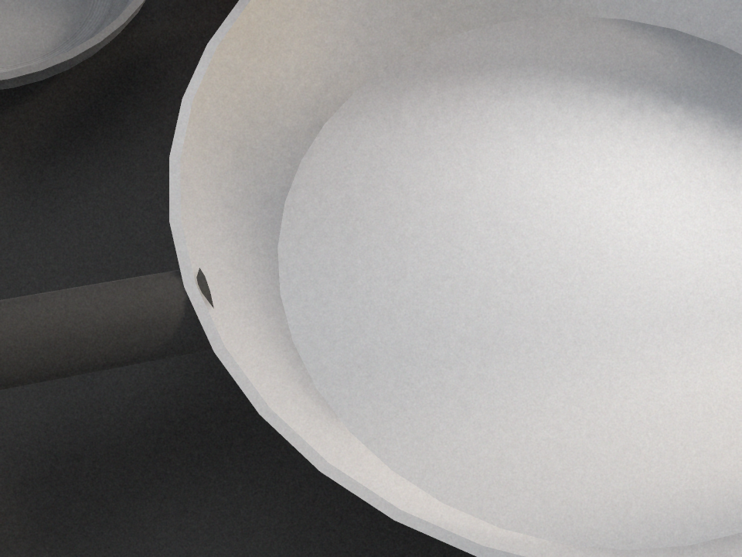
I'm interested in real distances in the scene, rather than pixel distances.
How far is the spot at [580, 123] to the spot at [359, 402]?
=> roughly 4.7 inches
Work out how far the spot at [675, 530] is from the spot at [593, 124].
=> roughly 5.3 inches
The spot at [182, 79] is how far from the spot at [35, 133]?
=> roughly 1.9 inches
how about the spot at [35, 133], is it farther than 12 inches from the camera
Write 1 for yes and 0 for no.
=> 1
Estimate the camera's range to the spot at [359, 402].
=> roughly 15.5 inches
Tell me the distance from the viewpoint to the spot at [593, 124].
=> roughly 17.7 inches
